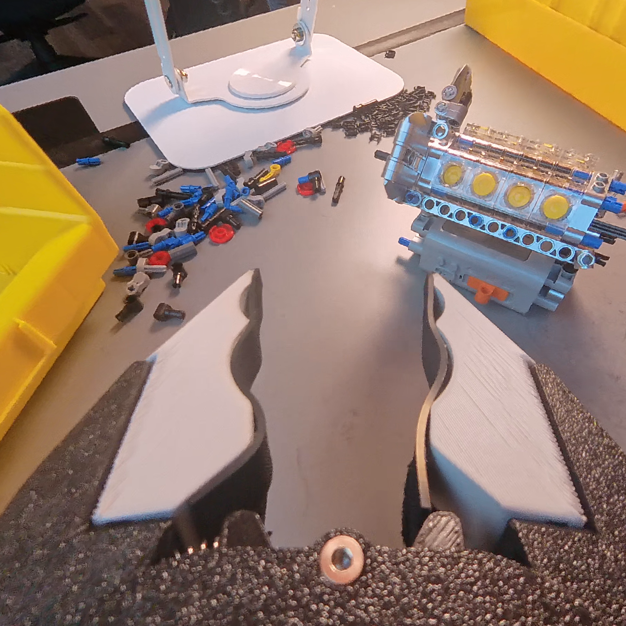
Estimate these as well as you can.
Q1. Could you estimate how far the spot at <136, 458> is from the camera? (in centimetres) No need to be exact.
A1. 7 cm

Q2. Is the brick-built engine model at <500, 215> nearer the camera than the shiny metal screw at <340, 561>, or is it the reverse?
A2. the shiny metal screw

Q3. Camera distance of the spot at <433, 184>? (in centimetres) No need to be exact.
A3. 18 cm

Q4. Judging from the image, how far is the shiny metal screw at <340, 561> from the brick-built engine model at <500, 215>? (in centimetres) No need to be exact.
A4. 17 cm

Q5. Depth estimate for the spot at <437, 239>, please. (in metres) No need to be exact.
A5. 0.20 m

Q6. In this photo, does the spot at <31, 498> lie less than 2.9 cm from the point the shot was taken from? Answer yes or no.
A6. no

